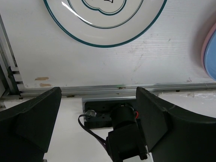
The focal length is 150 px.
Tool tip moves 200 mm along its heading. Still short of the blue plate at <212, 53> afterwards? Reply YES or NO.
NO

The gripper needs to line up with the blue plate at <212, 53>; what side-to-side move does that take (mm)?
right 247

